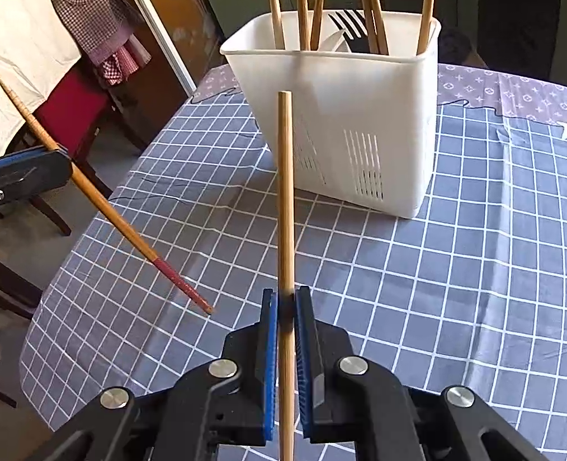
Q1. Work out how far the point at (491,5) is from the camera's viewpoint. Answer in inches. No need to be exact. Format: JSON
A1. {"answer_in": 39}

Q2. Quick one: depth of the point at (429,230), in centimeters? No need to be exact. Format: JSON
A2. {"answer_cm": 27}

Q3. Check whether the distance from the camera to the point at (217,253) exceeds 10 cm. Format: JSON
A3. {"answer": true}

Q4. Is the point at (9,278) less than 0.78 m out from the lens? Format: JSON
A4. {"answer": false}

